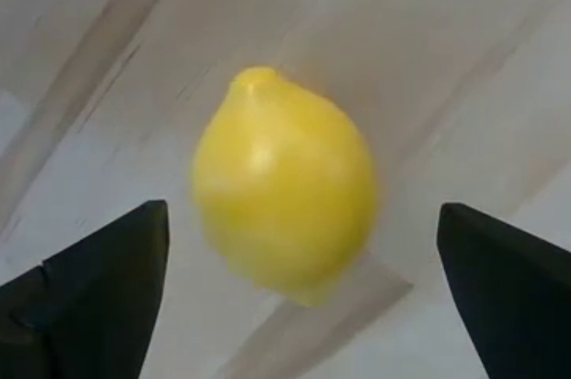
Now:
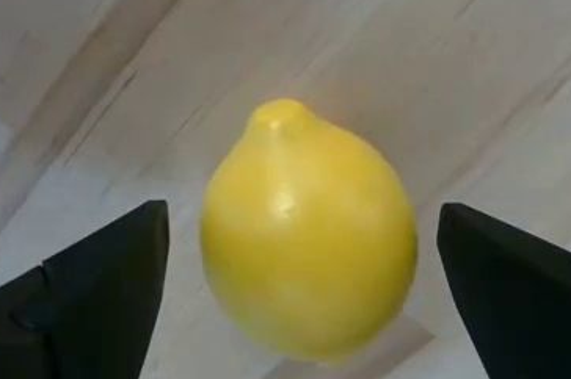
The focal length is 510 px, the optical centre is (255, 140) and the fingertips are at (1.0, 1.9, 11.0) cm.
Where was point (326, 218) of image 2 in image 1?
[299, 169]
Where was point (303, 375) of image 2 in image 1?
[295, 322]
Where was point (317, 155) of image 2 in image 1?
[288, 114]
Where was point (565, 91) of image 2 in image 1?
[516, 56]
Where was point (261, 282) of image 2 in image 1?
[245, 228]
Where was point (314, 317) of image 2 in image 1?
[294, 255]
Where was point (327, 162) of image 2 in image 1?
[297, 119]
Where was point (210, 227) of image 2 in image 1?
[199, 184]
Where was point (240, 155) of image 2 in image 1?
[223, 116]
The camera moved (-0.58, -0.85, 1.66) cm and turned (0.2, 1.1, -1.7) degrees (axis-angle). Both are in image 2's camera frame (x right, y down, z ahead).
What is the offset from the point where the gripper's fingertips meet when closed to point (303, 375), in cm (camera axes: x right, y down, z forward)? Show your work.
In image 1: (295, 322)
Lens distortion: small
With the camera's turn undone = (295, 322) rotated by (-0.2, -1.1, 1.7) degrees = (280, 325)
Disparity in y = 325 - 375 = -50 px
Pixels from centre = 325 - 140 = 185 px
Depth = (focal length * move down - pixels from centre * move ahead) / disparity = (510 * (-0.85) - 185 * 1.66) / (-50) = (-433.5 - 307.1) / (-50) = -740.6 / (-50) = 14.8 cm
Right of the camera = (x - centre x) * depth / focal length = (303 - 255) * 14.8 / 510 = 1.4 cm
Down from the camera = (y - centre y) * depth / focal length = (375 - 140) * 14.8 / 510 = 6.8 cm
Offset = (right, down, depth) - fingertips = (1.4, 6.8, 14.8) - (1.0, 1.9, 11.0) = (0.4, 4.9, 3.8) cm
Between the fingers? no
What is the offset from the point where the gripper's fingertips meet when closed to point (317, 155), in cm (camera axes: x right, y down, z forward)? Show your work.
In image 1: (288, 114)
Lens distortion: small
With the camera's turn undone = (288, 114) rotated by (-0.2, -1.1, 1.7) degrees = (279, 117)
Disparity in x = 279 - 317 = -38 px
Pixels from centre = 279 - 255 = 24 px
Depth = (focal length * move right - pixels from centre * move ahead) / disparity = (510 * (-0.58) - 24 * 1.66) / (-38) = (-295.8 - 39.84) / (-38) = -335.64 / (-38) = 8.8 cm
Right of the camera = (x - centre x) * depth / focal length = (317 - 255) * 8.8 / 510 = 1.1 cm
Down from the camera = (y - centre y) * depth / focal length = (155 - 140) * 8.8 / 510 = 0.3 cm
Offset = (right, down, depth) - fingertips = (1.1, 0.3, 8.8) - (1.0, 1.9, 11.0) = (0.1, -1.6, -2.2) cm
Between the fingers? no
